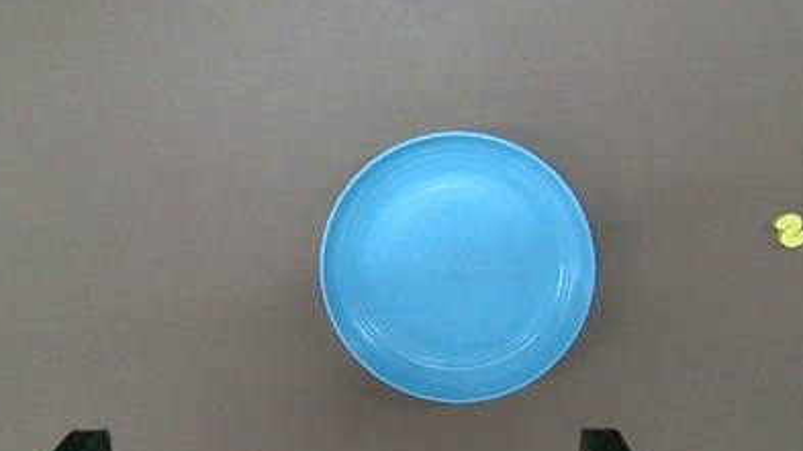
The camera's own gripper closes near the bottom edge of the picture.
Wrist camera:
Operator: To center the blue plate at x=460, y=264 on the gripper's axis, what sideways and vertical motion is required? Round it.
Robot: 0.06 meters right; 0.06 meters down
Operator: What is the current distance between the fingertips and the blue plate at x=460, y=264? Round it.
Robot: 0.43 meters
